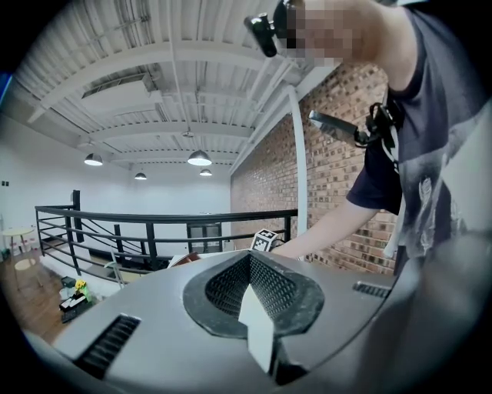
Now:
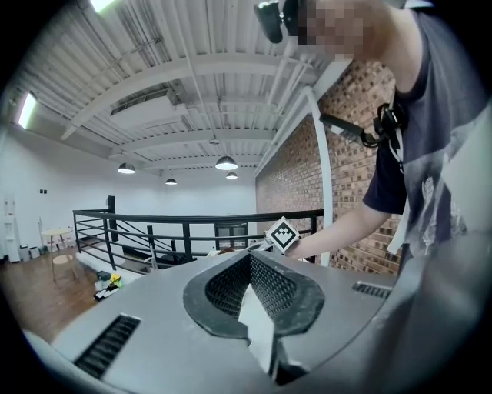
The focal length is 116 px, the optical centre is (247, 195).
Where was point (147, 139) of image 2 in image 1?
[118, 128]
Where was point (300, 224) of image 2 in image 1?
[274, 224]
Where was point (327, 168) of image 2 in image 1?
[303, 168]
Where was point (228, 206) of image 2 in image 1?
[201, 204]
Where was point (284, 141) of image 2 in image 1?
[261, 140]
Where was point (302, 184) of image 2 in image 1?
[277, 183]
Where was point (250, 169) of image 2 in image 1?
[226, 167]
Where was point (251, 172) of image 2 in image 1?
[226, 170]
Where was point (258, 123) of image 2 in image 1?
[236, 119]
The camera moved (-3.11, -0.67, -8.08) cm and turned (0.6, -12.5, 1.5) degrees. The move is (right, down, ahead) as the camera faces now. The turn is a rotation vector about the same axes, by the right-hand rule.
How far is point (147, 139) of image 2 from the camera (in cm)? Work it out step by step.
Same point in image 1: (118, 128)
Lens distortion: too large to triangulate
Depth by eye ≈ 249.3 cm
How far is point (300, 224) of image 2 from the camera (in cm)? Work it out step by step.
Same point in image 1: (274, 224)
Lens distortion: small
With the camera's turn undone = (274, 224) rotated by (-0.6, 12.5, -1.5) degrees = (304, 227)
Shift in x = 304 − 300 = 4 px, too small to triangulate
Depth by eye ≈ 182.4 cm
